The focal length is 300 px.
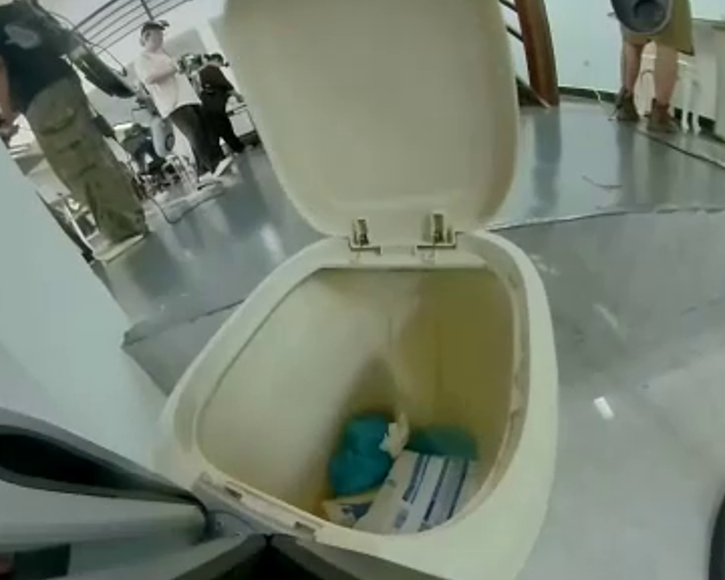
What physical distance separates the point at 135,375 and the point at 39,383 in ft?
0.68

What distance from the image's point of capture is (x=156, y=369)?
1.549 feet

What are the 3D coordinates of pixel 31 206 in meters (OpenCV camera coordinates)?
(-0.521, -0.189, 0.326)

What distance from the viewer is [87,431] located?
0.997ft

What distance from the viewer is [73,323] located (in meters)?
0.35

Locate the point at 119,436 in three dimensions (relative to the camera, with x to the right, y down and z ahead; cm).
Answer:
(-41.3, 23.5, 36.5)

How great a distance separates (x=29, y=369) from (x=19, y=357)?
0.076ft

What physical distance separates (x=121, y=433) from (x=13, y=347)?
24.2 centimetres

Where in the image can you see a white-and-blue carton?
[423,486]

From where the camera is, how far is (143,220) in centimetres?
132.1

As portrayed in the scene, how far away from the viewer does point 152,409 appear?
0.47 meters

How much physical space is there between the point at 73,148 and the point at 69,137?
2.07 inches

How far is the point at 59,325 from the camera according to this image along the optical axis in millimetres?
325

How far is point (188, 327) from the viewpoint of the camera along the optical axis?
440 mm

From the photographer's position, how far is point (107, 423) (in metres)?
0.35
